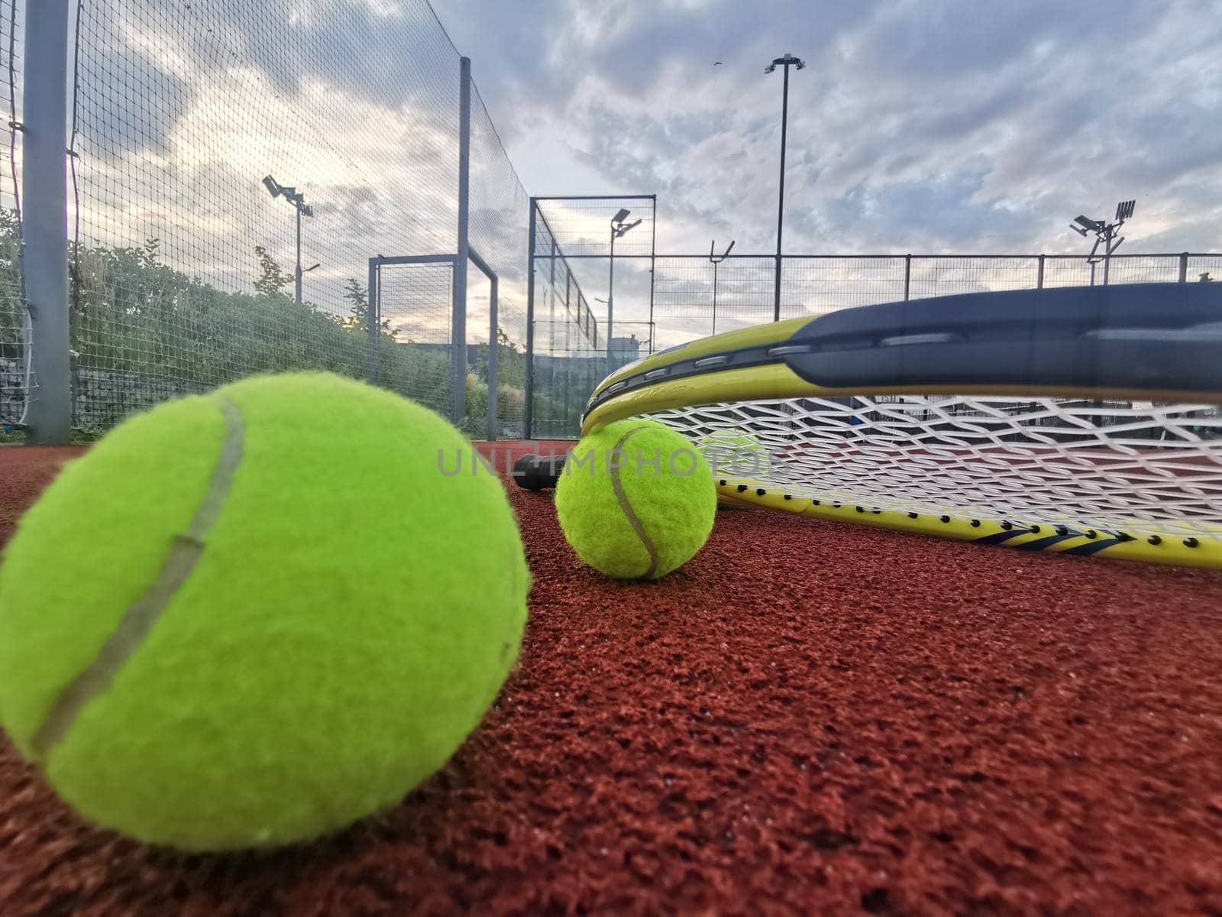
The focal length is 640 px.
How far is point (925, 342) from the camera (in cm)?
21.6
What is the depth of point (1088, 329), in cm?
20.4
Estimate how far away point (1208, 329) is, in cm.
20.0
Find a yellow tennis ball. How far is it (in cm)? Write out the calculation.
Location: (635, 500)
Edge pixels: (572, 452), (702, 547)
Span in pixels = √((702 − 572)² + (547 − 452)²) = 161 px
Actual span ≈ 6.6 cm
Distance from the camera = focal length × actual span / span in pixels = 640 × 6.6 / 161 = 26.2 cm
